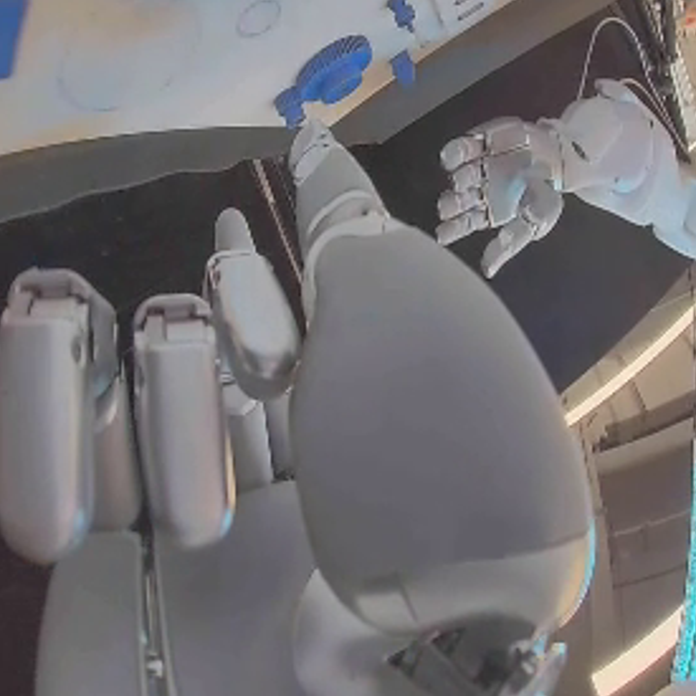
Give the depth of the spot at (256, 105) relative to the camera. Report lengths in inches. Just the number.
8.5
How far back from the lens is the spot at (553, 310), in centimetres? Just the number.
120.2
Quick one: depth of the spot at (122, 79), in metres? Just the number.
0.107
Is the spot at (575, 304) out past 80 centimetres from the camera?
Yes
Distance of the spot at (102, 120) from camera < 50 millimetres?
No
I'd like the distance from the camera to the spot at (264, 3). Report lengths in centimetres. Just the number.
11.7
